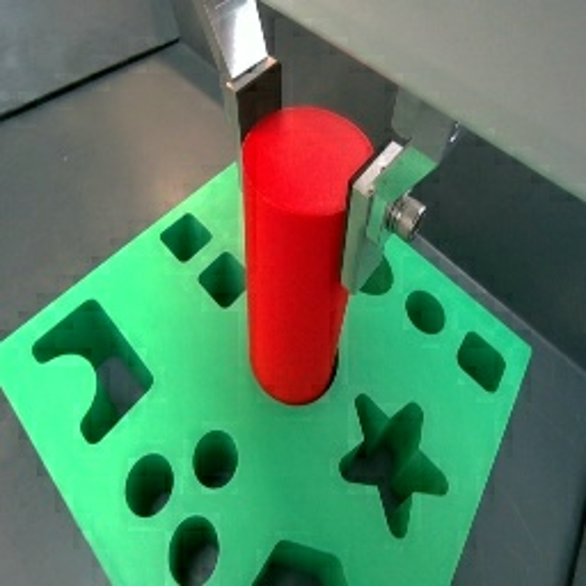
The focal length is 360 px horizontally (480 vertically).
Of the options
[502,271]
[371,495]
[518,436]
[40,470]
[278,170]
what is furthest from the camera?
[502,271]

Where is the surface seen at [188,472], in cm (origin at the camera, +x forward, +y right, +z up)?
(17.3, -4.8, -6.6)

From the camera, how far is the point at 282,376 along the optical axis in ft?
0.570

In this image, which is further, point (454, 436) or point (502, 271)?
point (502, 271)

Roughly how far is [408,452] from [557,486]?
12.0 centimetres

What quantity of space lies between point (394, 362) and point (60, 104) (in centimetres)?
39.5

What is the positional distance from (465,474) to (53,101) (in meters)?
0.457

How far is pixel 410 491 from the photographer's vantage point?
21.2cm

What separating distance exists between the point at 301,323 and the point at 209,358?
0.077 metres

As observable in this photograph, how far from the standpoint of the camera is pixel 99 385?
19.4cm

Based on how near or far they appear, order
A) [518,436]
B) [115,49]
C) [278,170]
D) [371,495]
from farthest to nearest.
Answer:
[115,49], [518,436], [371,495], [278,170]

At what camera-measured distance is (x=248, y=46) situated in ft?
0.421

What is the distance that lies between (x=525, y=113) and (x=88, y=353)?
0.807ft

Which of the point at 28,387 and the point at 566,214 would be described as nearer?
the point at 28,387

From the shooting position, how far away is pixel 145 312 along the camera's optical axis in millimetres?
213

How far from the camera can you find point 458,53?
65 millimetres

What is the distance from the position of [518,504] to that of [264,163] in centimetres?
23.5

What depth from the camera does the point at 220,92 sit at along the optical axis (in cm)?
42.2

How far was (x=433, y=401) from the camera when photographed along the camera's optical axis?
0.205 meters

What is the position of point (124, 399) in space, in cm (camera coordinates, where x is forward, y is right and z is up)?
(23.4, -10.7, -5.3)

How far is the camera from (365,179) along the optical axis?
111 mm

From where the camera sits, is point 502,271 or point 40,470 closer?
point 40,470

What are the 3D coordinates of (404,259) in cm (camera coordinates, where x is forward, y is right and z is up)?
(25.6, 8.4, 1.8)
